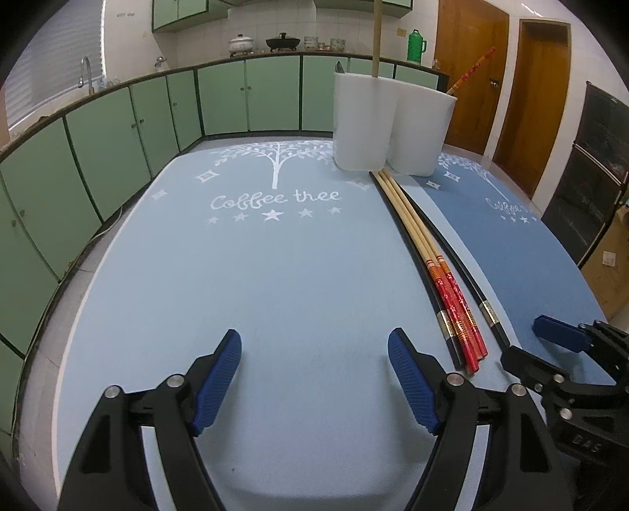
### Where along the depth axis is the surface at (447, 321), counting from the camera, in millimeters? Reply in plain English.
The distance between the lens and the surface at (447, 321) is 135 millimetres.

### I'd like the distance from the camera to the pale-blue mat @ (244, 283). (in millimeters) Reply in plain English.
Measured from the camera, the pale-blue mat @ (244, 283) is 157 millimetres away.

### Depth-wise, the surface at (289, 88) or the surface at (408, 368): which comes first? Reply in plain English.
Of the surface at (289, 88) and the surface at (408, 368), the lower depth value goes to the surface at (408, 368).

